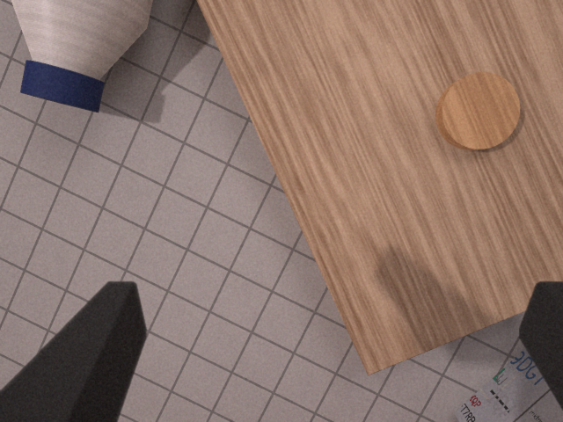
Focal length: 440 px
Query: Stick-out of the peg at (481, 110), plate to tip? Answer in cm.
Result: 0.9
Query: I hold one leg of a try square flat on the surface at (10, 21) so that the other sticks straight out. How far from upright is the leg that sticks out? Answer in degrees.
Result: 0
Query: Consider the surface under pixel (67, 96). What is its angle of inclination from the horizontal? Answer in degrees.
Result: 37
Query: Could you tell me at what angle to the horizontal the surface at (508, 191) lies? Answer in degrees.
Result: 0
